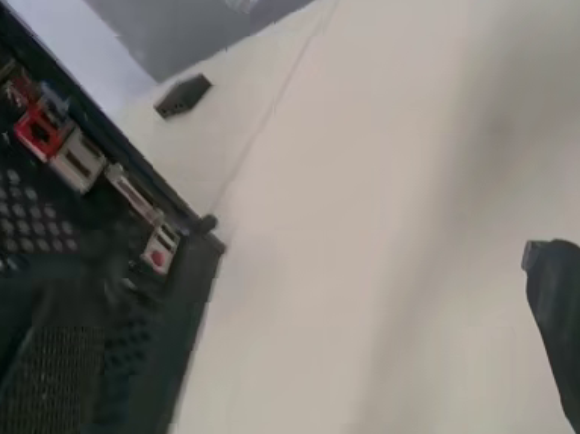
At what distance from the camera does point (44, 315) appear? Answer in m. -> 0.071 metres
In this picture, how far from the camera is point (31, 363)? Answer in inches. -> 2.6 inches
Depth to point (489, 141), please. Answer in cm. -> 26.6 centimetres
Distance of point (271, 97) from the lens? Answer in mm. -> 489 millimetres
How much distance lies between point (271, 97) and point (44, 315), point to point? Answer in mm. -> 432 millimetres
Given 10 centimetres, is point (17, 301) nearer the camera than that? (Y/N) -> Y
